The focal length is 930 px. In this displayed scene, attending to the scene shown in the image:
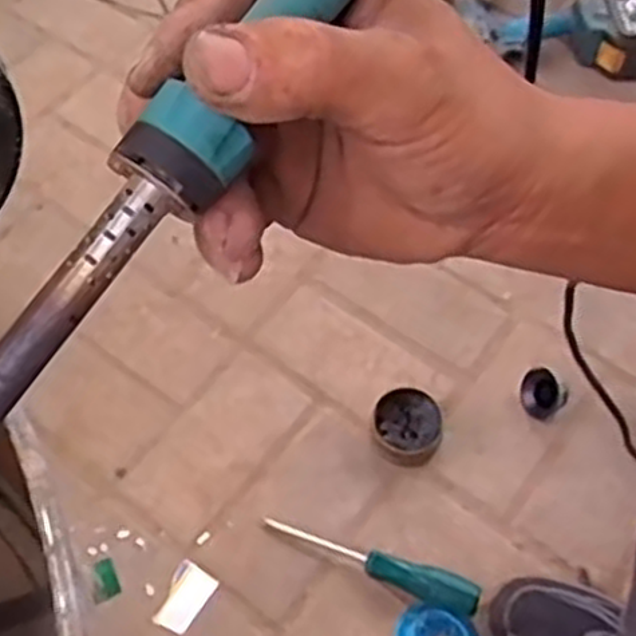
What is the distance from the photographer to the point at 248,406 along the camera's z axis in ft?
2.98

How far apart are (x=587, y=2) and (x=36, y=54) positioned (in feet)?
2.29

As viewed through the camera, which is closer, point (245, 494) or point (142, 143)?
point (142, 143)

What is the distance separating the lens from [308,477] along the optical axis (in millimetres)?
874

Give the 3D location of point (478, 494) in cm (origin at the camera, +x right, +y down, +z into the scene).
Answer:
(14.3, 15.9, 88.0)

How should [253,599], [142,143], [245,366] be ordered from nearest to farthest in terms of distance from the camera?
[142,143] → [253,599] → [245,366]

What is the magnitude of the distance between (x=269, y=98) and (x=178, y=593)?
0.67 metres

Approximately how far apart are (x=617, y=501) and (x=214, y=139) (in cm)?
77.1

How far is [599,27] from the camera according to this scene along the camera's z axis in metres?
1.10

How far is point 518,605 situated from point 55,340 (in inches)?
25.47

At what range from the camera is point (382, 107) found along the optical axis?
8.63 inches

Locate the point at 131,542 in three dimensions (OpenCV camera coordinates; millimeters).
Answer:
(-167, 198, 831)

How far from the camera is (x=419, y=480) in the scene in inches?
34.30

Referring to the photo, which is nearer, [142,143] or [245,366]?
[142,143]

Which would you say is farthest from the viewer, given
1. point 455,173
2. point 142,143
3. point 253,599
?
point 253,599

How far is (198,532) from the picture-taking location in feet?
2.75

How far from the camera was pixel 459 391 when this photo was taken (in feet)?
2.99

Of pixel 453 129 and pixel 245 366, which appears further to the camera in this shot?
pixel 245 366

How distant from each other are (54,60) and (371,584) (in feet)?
2.51

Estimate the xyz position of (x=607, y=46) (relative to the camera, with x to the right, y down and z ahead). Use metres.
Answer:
(0.335, -0.319, 1.092)

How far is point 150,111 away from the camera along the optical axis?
0.695 ft

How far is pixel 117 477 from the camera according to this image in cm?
86.7

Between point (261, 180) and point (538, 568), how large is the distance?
2.160ft
